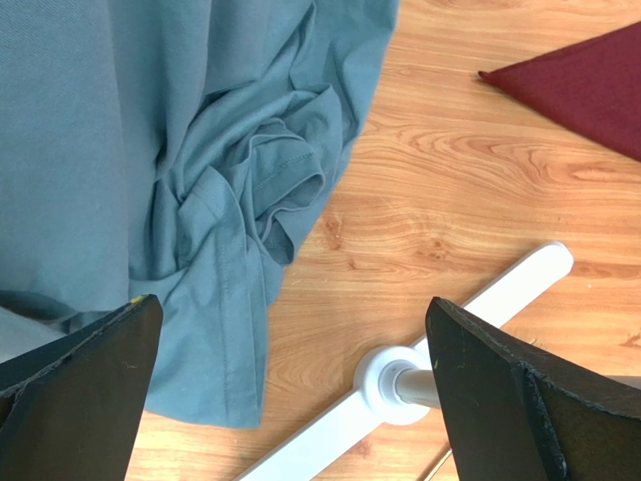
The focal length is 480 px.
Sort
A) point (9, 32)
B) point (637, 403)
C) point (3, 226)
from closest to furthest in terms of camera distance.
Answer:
point (637, 403) < point (9, 32) < point (3, 226)

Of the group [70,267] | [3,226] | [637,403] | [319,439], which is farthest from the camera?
[319,439]

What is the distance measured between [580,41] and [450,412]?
50.7 centimetres

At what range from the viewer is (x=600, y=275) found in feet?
1.452

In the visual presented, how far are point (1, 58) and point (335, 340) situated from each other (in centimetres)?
30.0

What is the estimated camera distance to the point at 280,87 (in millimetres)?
399

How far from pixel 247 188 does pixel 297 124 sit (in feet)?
0.230

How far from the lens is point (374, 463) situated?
1.193 ft

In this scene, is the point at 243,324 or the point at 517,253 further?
the point at 517,253

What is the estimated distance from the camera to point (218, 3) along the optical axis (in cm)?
27.7

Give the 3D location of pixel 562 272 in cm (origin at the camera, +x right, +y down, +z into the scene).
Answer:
(20.2, 2.7, 41.1)

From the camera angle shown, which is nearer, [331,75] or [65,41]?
[65,41]

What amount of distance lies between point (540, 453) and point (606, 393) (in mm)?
15

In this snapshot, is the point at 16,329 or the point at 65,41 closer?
the point at 65,41

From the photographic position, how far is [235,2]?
0.920 ft

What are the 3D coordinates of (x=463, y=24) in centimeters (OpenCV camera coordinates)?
(13.9, -21.1, 47.9)

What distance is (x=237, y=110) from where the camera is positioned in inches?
14.74

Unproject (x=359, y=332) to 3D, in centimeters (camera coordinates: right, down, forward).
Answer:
(3.1, 7.4, 38.6)

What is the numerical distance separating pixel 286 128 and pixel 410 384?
0.708 feet

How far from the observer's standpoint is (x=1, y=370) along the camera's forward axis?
0.085 metres

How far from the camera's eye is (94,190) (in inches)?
7.39

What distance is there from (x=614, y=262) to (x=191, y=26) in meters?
0.417

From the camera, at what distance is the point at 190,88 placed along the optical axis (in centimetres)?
25.7
